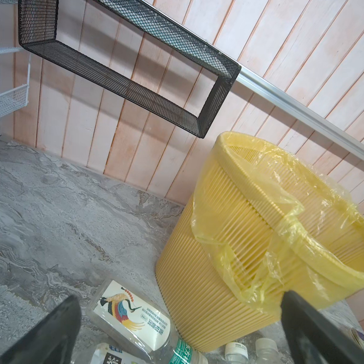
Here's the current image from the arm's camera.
**Q: fingertip offset to the crane-label bottle at pixel [128, 314] in gripper frame? Reply in plain English.**
Looks like 7.5 cm left, 20.6 cm down and 13.2 cm forward.

**Which direction, left or right, aligns the end effector with the bin at pixel [226, 267]? Reply in plain English.**
It's right for the bin at pixel [226, 267].

**Quick check: fingertips to the bin at pixel [226, 267], along the approach axis, how far? Reply in plain English.**
12.8 cm.

